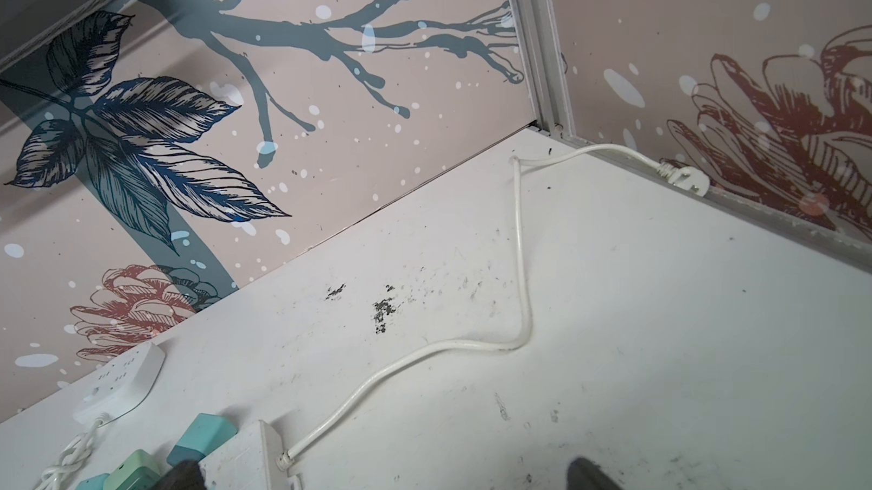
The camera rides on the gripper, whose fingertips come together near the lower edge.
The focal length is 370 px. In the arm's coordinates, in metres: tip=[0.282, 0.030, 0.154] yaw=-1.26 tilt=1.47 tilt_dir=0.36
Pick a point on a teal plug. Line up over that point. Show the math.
Teal plug: at (210, 430)
Spot straight below the gripper: below the image
Gap right in the image: about -0.225 m
Gap up in the image: about 0.149 m
Image right, in the arm's axes = (cos(yaw), sin(yaw)) = (cos(-1.26), sin(-1.26)) = (0.306, -0.952)
Image up, in the arm's axes = (-sin(yaw), cos(yaw)) = (0.952, 0.306)
Move = gap right * image right + gap up * image up = -0.225 * (0.306, -0.952) + 0.149 * (0.952, 0.306) = (0.073, 0.260) m
New position = tip + move = (0.282, 0.030) + (0.073, 0.260) = (0.355, 0.290) m
Length of the move = sqrt(0.073^2 + 0.260^2) = 0.270 m
Lined up before moving (within 0.02 m)? 0.270 >= 0.02, so no
